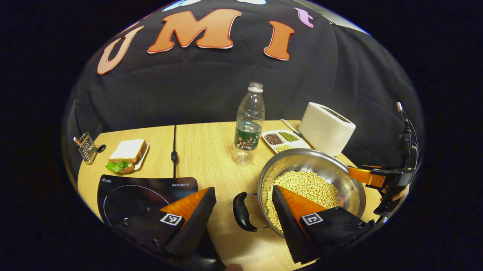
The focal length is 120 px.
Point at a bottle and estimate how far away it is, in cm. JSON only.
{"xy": [250, 115], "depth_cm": 22.2}
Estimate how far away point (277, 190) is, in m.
0.13
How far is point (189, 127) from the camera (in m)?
0.44
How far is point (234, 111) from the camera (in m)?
0.57
